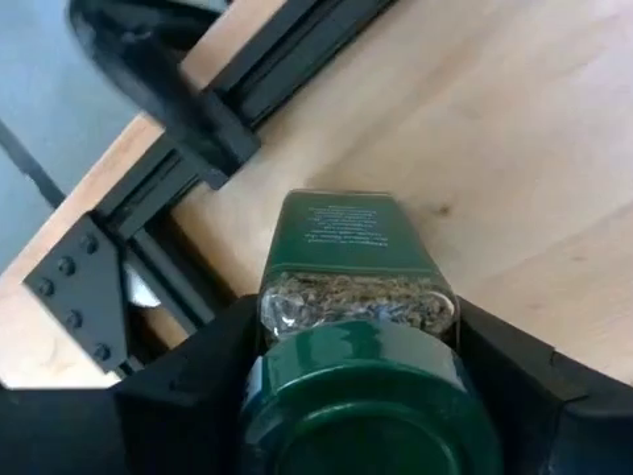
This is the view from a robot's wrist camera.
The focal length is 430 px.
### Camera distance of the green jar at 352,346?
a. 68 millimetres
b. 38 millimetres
a

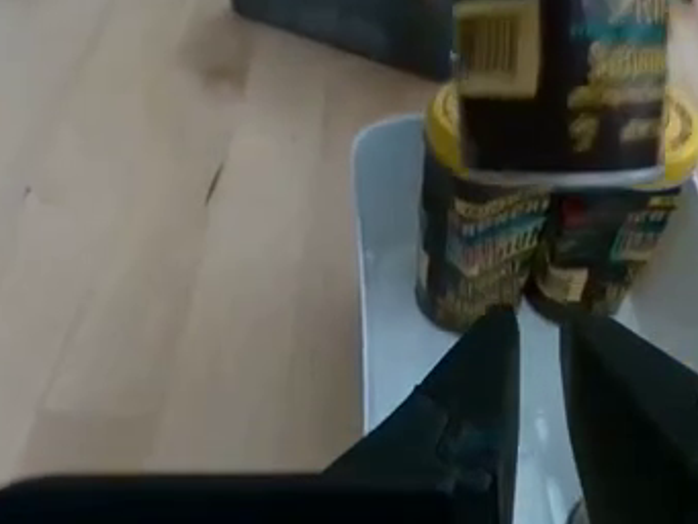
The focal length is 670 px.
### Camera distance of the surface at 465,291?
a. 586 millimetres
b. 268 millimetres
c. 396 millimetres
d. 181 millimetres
b

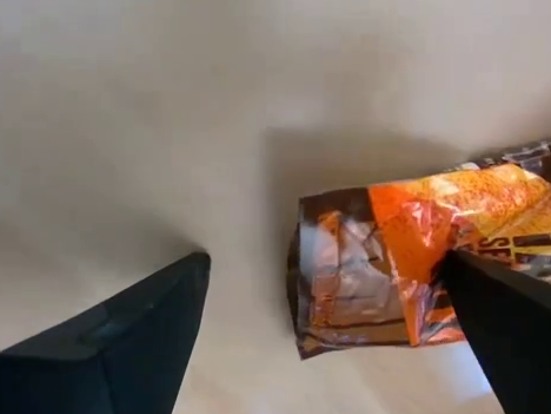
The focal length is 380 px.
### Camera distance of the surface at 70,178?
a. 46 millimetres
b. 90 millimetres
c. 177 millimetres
b

